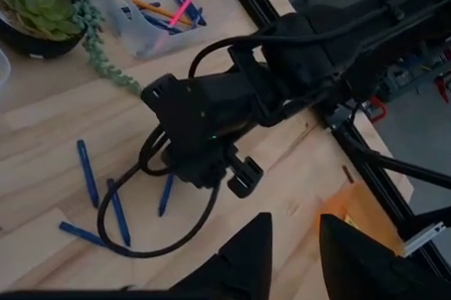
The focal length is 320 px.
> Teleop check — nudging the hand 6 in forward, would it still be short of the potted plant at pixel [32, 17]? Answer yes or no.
Yes
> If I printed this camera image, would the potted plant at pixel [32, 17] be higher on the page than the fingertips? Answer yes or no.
Yes.
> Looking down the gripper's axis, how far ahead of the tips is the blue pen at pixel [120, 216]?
It's 26.0 cm.
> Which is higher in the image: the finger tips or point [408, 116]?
In the image, point [408, 116] appears higher than the finger tips.
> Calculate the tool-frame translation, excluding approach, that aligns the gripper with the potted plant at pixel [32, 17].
Move 26.3 cm left and 9.6 cm up.
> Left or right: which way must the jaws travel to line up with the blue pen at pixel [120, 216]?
Left, no doubt.
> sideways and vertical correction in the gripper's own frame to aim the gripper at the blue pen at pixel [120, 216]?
Shift 19.6 cm left and 13.0 cm down.
